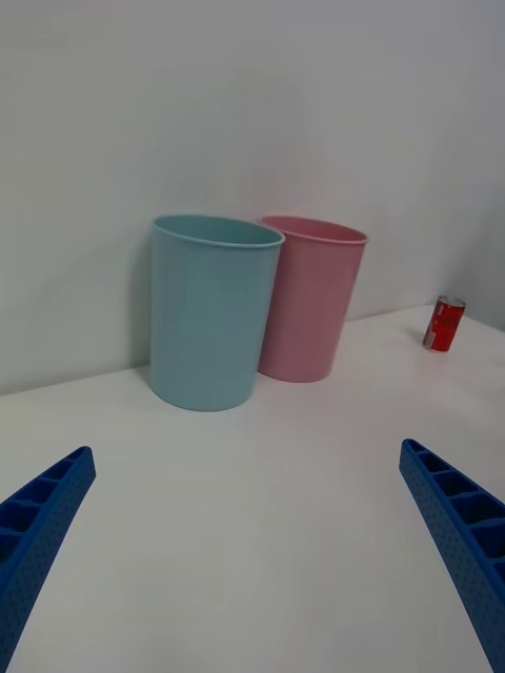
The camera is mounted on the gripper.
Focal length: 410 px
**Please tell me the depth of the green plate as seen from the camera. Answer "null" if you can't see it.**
null

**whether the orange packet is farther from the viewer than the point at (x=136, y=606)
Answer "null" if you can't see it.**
null

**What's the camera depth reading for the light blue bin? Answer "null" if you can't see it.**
The camera sees the light blue bin at a depth of 18.5 in.

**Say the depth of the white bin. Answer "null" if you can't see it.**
null

